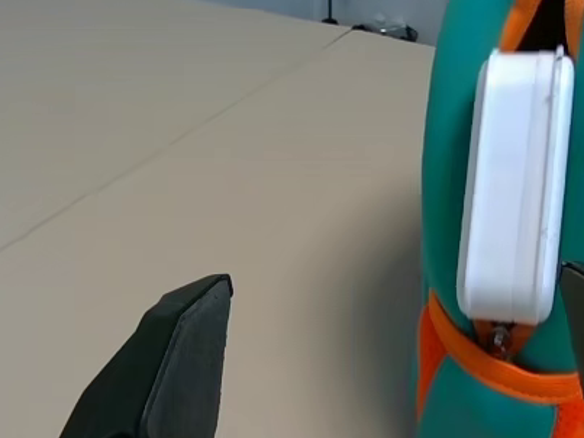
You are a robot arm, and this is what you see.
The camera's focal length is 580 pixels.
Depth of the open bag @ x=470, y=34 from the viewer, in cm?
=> 20.7
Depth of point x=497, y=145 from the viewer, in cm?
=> 17.7
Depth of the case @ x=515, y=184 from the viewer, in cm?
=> 17.4
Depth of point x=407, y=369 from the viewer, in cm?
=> 33.5
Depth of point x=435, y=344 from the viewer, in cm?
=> 23.3
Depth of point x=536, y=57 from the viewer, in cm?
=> 17.9
